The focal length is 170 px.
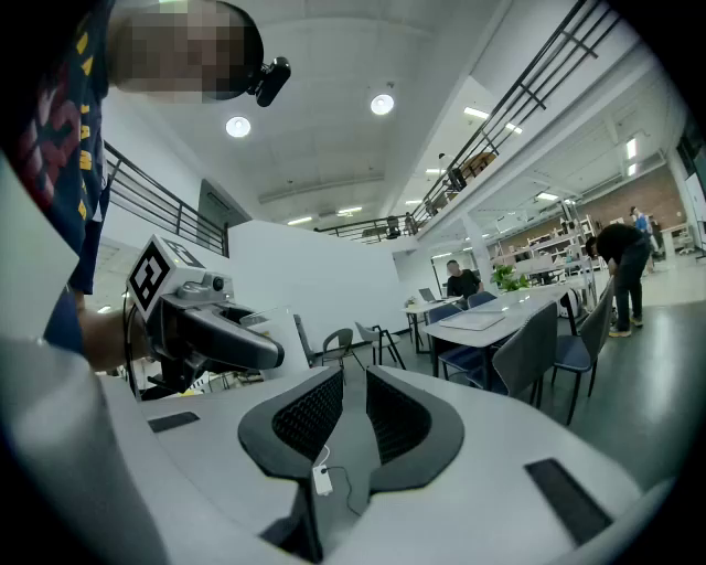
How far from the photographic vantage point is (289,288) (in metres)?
3.64

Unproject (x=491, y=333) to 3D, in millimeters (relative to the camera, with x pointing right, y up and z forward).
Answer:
(681, -248, 656)

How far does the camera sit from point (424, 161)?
5296 mm

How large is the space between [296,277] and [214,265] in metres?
1.93

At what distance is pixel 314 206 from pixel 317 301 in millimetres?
5833

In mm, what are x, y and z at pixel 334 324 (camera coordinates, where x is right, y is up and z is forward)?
(-384, -945, 3685)

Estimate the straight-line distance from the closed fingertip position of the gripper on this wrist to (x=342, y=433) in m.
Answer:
2.02

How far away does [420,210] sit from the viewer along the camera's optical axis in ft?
18.45

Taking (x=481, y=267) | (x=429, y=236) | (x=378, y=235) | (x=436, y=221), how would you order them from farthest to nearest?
(x=378, y=235)
(x=429, y=236)
(x=436, y=221)
(x=481, y=267)

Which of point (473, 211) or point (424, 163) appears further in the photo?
point (424, 163)

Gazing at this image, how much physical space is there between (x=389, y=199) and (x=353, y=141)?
3.39m

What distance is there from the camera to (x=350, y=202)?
26.432 feet

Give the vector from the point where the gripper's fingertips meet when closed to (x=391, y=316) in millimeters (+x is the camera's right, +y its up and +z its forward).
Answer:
(957, -750, 3839)

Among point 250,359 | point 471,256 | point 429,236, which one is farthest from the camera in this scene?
point 471,256

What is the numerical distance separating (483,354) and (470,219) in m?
3.86

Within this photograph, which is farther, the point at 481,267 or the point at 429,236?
the point at 429,236

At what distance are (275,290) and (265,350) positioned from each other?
386.1 centimetres

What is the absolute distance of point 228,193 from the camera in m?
3.90

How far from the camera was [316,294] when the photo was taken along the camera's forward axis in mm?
3703

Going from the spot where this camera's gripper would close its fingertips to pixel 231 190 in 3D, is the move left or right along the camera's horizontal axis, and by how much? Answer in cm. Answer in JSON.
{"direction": "left", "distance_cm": 361.8}

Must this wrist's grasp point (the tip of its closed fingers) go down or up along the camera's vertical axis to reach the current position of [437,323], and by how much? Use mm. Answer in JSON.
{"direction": "down", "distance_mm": 262}

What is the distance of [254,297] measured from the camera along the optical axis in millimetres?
3564

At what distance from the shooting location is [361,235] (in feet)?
20.18

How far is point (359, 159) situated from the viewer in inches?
219.25

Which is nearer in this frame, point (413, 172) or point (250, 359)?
point (250, 359)

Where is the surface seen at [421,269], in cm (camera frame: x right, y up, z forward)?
(304.5, 57.8, 692.5)

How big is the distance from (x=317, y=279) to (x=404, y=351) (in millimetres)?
2365
